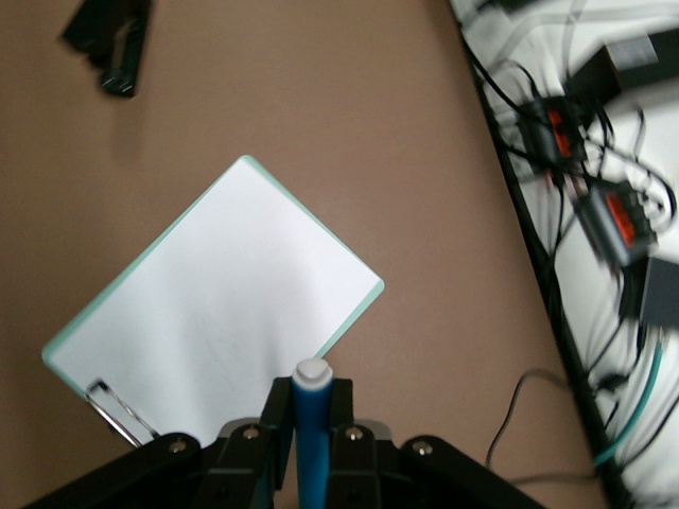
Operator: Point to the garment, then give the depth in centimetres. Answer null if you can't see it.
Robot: null
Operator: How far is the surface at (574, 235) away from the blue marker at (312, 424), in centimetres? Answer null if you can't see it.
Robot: 44.6
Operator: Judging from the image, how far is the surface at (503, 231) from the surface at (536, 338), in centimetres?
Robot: 13.1
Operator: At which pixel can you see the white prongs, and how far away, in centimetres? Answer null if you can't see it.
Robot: null
